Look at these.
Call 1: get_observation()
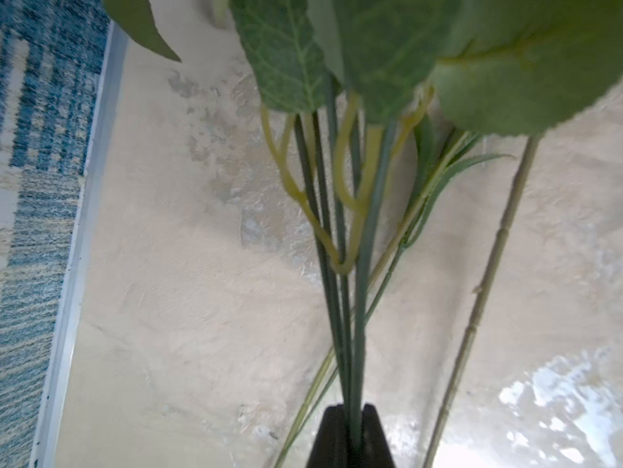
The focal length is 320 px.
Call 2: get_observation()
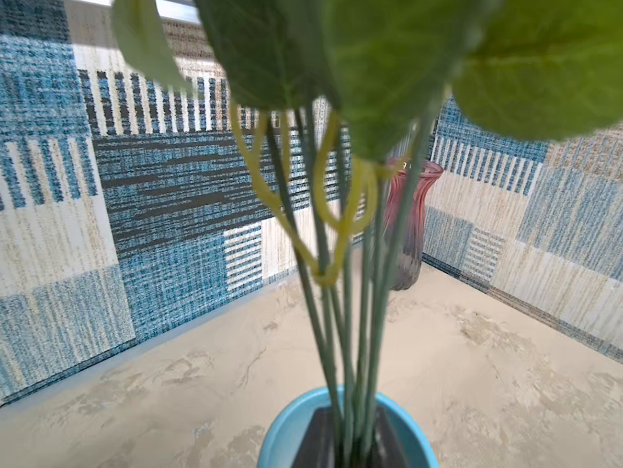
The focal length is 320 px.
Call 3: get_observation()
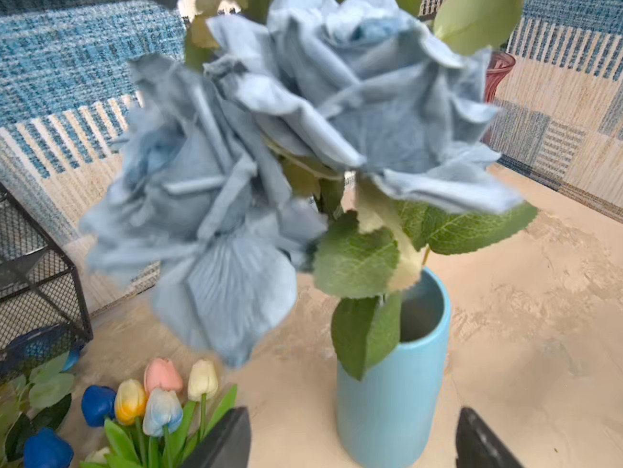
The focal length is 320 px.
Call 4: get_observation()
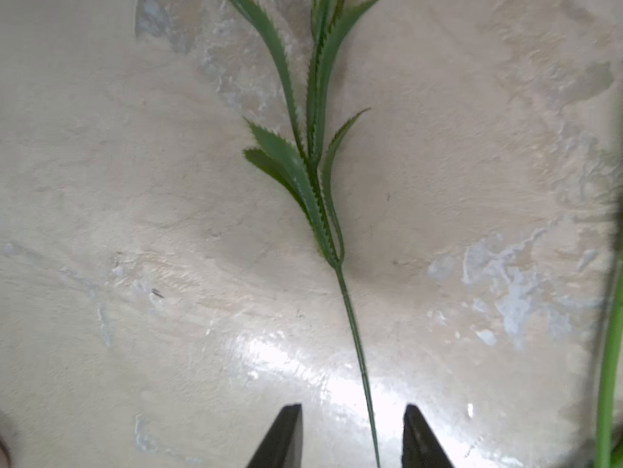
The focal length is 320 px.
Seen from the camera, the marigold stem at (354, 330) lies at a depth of 5.1 inches.
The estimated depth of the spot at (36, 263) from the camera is 5.8 inches.
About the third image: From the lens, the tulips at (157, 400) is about 14.2 inches away.
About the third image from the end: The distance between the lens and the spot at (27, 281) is 15.0 inches.
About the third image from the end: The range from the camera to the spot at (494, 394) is 15.8 inches.
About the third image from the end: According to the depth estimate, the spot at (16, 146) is 13.4 inches from the camera.
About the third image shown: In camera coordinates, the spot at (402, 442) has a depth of 10.5 inches.
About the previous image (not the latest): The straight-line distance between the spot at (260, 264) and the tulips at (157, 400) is 13.3 inches.
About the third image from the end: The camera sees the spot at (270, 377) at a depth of 16.4 inches.
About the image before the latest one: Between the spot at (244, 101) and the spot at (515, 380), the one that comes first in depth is the spot at (244, 101).
